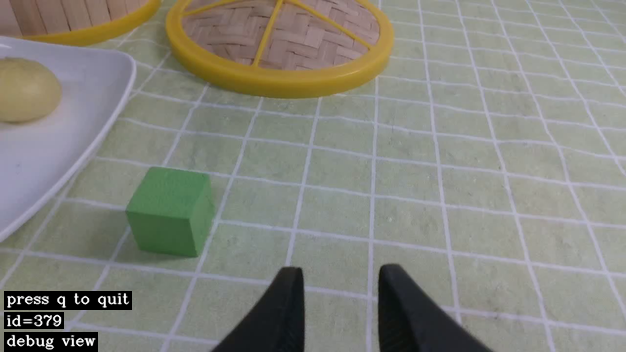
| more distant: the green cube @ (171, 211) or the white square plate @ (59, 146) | white square plate |
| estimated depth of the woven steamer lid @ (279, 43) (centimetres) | 38.9 |
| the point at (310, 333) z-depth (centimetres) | 22.5 |
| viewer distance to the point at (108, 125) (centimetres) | 29.8 |
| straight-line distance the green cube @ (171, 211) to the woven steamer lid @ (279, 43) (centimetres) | 21.4 |
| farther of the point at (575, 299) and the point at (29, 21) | point at (29, 21) |
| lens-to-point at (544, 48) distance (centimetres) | 48.3 |
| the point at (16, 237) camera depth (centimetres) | 25.1 |
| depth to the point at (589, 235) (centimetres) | 28.9 |
